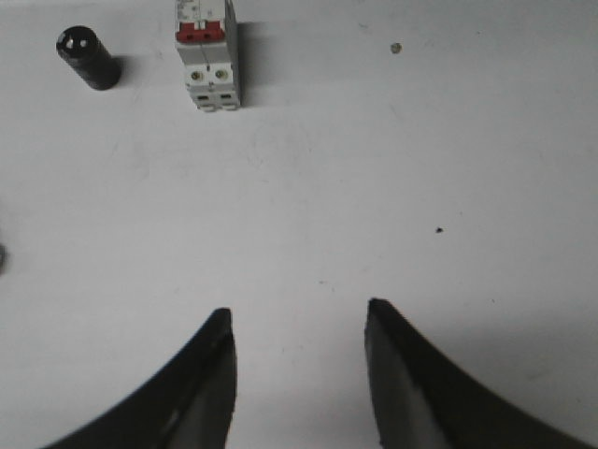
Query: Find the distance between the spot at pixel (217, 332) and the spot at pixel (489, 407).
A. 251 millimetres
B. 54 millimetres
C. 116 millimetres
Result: B. 54 millimetres
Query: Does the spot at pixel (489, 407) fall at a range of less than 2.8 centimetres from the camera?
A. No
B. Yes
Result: A. No
